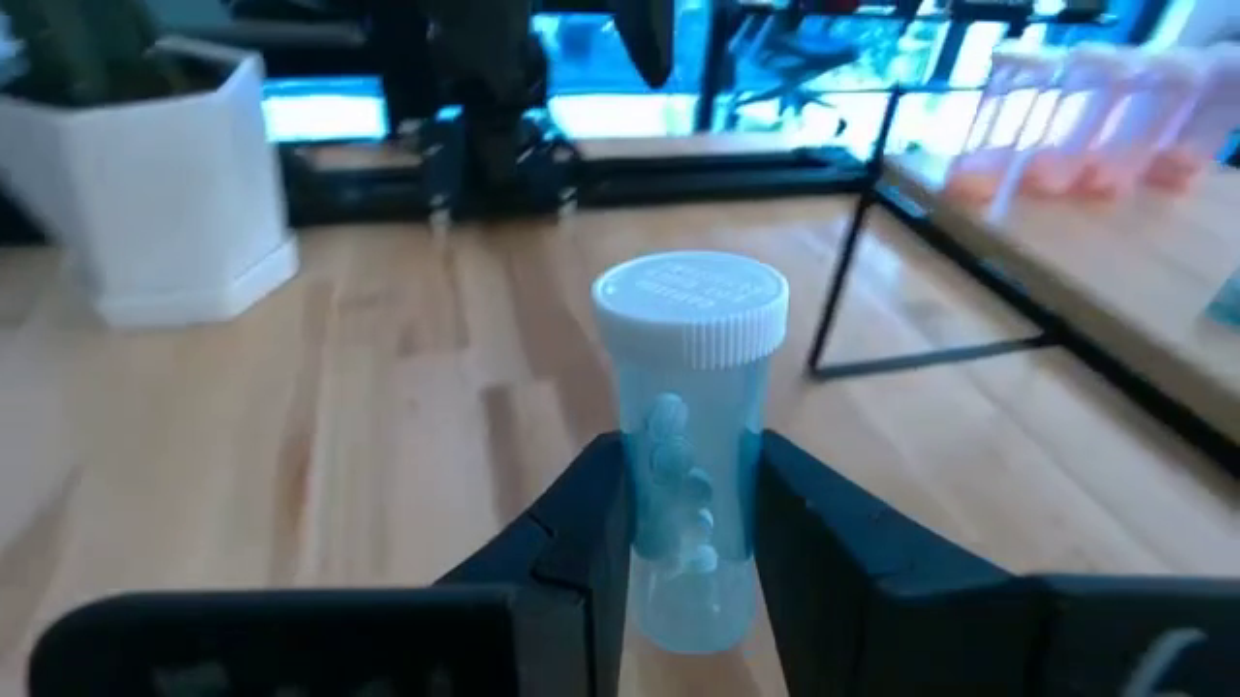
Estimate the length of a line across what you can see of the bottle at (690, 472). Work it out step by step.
Actual size ≈ 6.6 cm
Endpoints: (690, 252), (690, 651)
Apparent size = 651 - 252 = 399 px
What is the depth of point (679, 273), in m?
0.094
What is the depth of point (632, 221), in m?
0.562
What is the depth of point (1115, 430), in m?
0.388
